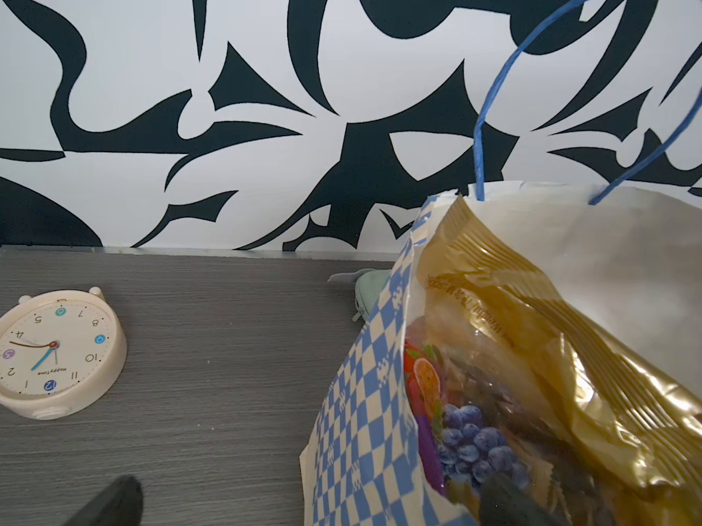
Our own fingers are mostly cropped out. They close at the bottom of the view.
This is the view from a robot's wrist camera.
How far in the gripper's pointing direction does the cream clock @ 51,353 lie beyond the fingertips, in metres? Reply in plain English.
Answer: Counting only the direction the gripper points, the cream clock @ 51,353 is ahead of the jaw tips by 0.24 metres.
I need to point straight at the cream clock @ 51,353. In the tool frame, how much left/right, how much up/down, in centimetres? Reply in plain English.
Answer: To center the cream clock @ 51,353 on the tool axis, the gripper moves 26 centimetres to the left and 12 centimetres down.
